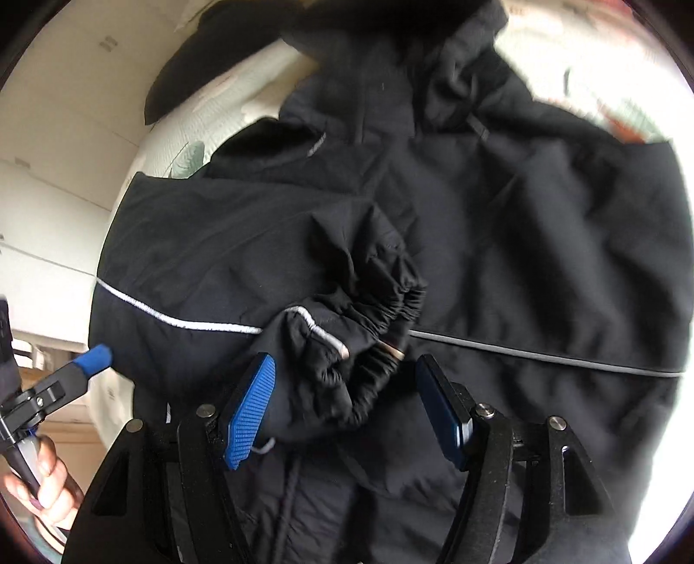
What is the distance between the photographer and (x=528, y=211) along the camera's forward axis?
11.2 cm

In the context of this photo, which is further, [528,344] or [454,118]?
[454,118]

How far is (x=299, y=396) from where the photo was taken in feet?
0.392

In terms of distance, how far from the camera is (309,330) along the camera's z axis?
0.388ft

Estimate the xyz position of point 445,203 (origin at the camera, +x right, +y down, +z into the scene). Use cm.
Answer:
(5.5, -4.6, 13.3)

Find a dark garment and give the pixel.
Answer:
(208, 65)

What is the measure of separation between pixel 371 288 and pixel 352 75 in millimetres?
201

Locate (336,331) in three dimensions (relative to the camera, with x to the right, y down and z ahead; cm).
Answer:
(-0.4, 1.9, 11.8)

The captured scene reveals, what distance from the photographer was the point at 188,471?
46 millimetres

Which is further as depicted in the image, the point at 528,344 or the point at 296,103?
the point at 296,103

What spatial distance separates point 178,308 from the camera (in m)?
0.132

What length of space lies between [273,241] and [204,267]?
0.045 metres

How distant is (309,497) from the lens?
142 millimetres

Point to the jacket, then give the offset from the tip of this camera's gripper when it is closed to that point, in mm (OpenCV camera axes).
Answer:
[521, 243], offset (89, -60, -16)

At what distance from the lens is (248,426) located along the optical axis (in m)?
0.078

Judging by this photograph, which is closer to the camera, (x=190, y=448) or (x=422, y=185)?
(x=190, y=448)

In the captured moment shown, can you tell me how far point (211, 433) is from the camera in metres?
0.064

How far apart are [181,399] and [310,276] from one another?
0.110 m

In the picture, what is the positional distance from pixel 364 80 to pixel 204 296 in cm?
21.0
